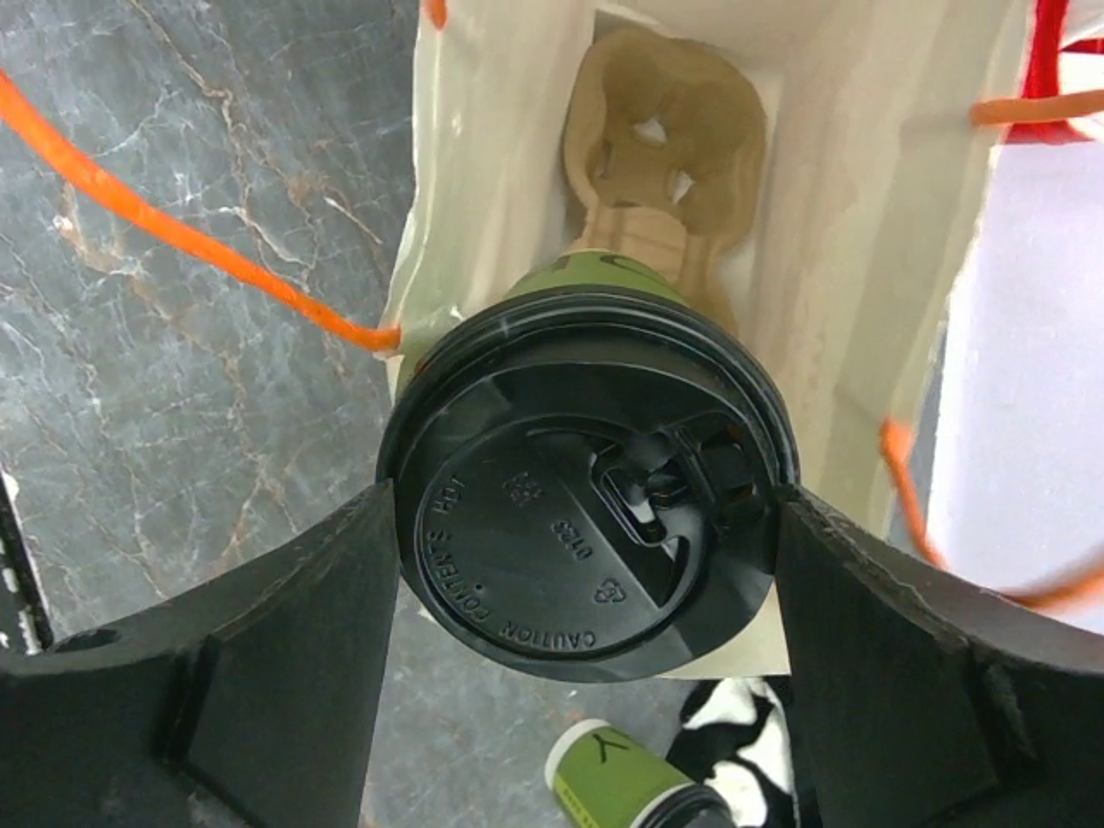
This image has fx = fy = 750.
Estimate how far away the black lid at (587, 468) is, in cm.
15.6
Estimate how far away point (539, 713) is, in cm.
50.7
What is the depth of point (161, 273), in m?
0.316
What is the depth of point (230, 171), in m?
0.323
